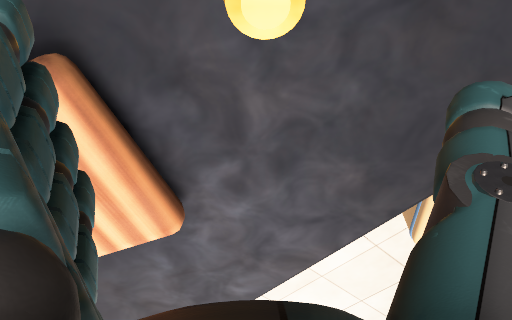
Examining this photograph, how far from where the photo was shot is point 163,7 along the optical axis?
1.135 feet

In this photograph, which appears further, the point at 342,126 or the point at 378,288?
the point at 378,288

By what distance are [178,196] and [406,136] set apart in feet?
0.90

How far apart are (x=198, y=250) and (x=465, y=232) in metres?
0.49

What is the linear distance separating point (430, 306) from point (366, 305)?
2.08 m

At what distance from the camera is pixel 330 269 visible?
178.9cm

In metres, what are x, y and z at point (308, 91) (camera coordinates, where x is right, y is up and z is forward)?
(0.053, 0.069, 0.400)

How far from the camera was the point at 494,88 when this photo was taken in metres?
0.16

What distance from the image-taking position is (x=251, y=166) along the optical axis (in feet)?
1.51

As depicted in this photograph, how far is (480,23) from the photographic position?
35.8cm

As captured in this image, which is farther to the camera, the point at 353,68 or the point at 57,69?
the point at 353,68

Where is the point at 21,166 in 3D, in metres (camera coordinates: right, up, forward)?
(-0.040, -0.001, 0.068)

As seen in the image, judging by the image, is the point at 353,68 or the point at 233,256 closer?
the point at 353,68

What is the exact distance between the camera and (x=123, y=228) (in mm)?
451

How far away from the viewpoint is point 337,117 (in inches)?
16.54

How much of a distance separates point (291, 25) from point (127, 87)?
0.596ft

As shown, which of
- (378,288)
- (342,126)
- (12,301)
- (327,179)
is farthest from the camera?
(378,288)

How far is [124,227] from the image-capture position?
1.477 feet

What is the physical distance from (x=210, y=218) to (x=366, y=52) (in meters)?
0.28

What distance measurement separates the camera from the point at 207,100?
0.41 m

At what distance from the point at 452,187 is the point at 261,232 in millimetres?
435

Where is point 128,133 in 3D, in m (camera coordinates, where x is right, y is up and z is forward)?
(-0.133, 0.028, 0.416)

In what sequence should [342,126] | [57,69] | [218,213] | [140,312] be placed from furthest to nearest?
1. [140,312]
2. [218,213]
3. [342,126]
4. [57,69]
